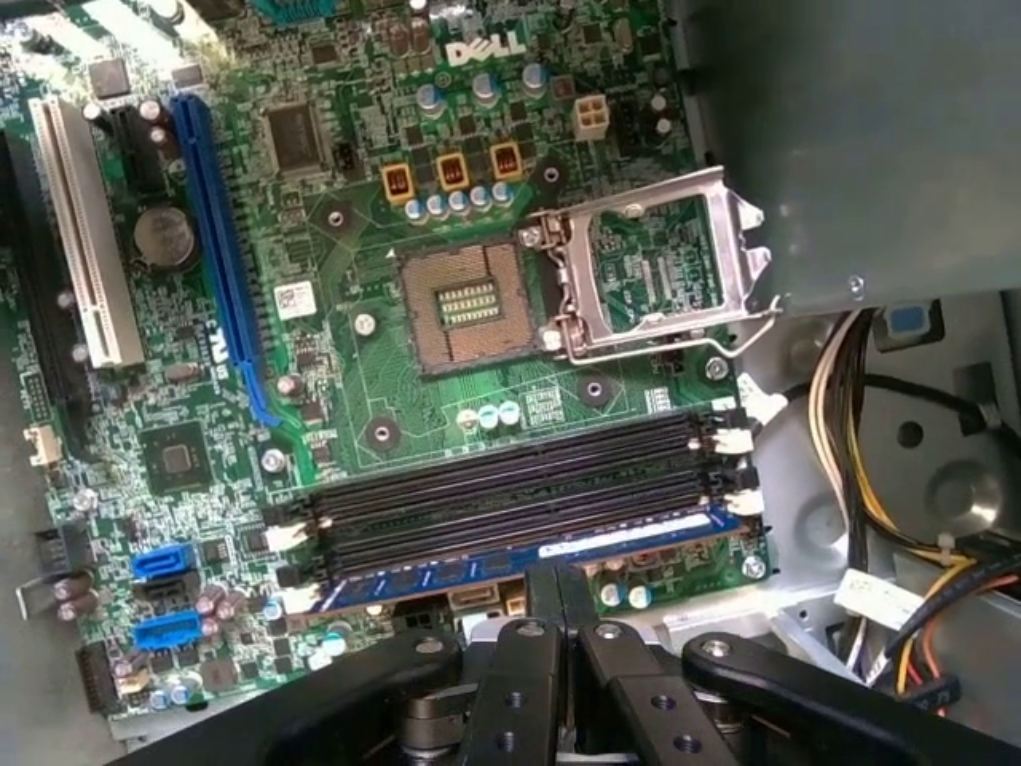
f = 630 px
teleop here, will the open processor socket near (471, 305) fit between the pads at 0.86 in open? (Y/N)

N

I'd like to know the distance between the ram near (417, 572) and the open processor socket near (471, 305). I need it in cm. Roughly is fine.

around 9 cm

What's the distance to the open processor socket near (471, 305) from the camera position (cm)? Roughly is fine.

around 22 cm

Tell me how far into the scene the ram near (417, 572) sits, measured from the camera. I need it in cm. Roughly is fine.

around 21 cm

